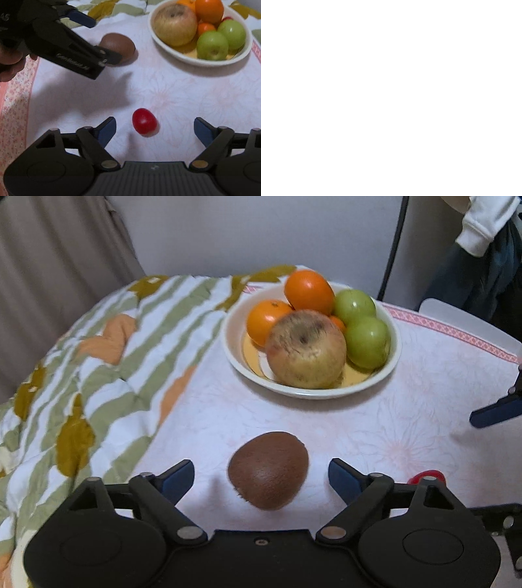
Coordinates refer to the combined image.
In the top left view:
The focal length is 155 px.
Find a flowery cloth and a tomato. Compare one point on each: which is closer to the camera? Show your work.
Flowery cloth: at (183, 96), depth ≈ 22.4 cm
Tomato: at (144, 121), depth ≈ 18.4 cm
Comparison: 18.4 < 22.4
Closer to the camera: tomato
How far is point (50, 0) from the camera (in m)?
0.156
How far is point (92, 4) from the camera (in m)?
0.692
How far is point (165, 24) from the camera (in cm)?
22.1
